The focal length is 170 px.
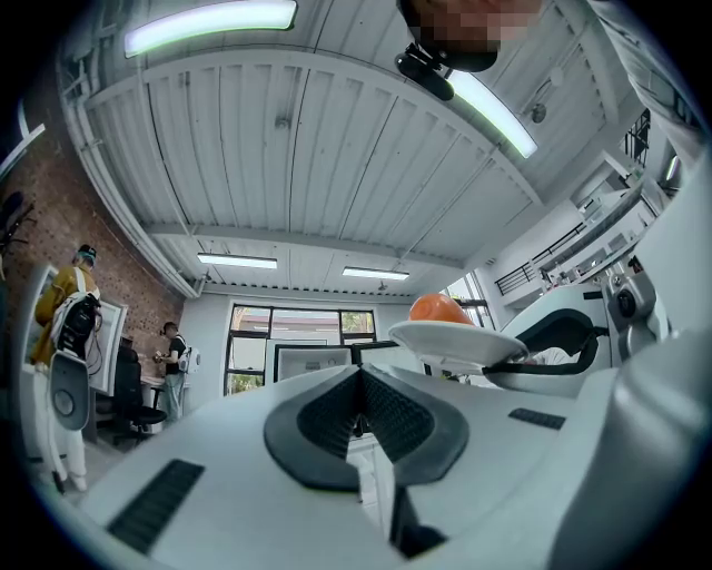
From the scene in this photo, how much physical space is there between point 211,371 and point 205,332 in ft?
2.824

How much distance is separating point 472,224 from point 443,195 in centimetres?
90.6

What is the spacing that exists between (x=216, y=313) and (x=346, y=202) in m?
3.714

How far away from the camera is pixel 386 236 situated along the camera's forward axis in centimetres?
252.2

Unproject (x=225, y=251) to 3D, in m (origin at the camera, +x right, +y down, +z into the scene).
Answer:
(-2.180, -0.559, 2.336)

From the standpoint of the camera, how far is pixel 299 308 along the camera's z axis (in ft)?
13.261

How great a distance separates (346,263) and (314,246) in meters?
0.930

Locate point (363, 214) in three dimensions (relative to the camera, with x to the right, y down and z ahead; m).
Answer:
(0.079, -0.925, 2.103)

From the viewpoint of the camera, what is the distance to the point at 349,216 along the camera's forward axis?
2119 millimetres

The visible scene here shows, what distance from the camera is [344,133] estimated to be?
1210 mm

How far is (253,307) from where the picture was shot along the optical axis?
366.8cm

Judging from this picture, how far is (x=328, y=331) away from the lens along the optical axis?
408.0cm

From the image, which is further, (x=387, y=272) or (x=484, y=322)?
(x=484, y=322)

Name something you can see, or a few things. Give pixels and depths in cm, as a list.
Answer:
- plate [456, 340]: 9.8 cm
- carrot [439, 308]: 11.0 cm

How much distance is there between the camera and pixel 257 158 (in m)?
1.275

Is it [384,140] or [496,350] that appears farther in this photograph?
[384,140]

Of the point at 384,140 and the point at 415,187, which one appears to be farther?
the point at 415,187

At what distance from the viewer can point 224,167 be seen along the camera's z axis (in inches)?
49.18
